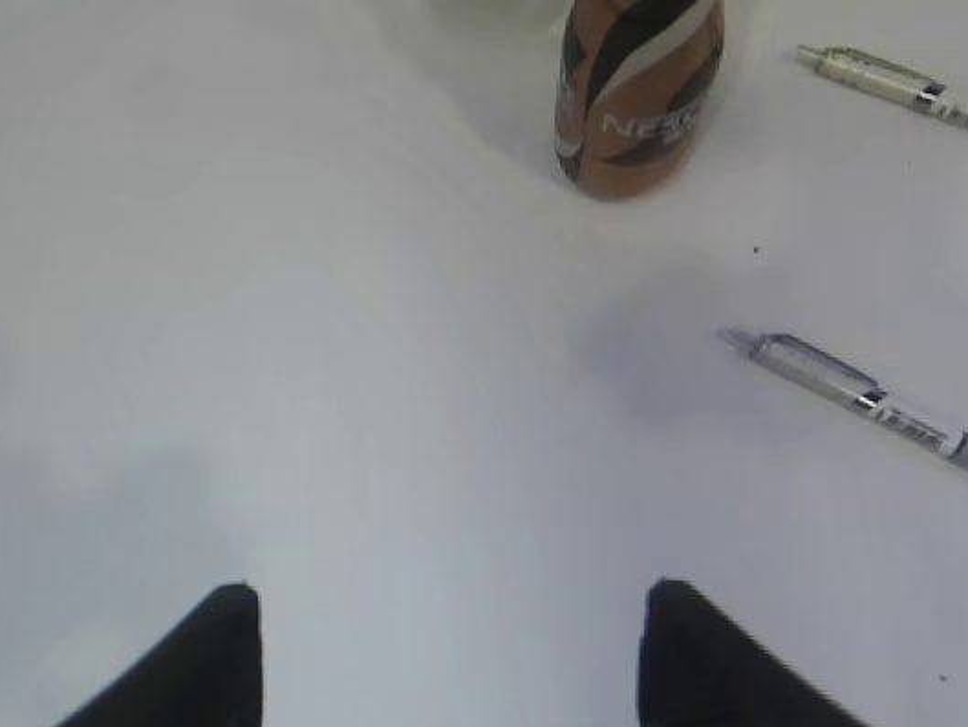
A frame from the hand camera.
**If someone looks at this photo as it is, which side, right or left, should they search for the coffee bottle seen at column 641, row 59?**
right

**Which side of the coffee bottle seen at column 641, row 59 do I nudge, left or right, so it ends up closer to the middle of the image?**
right

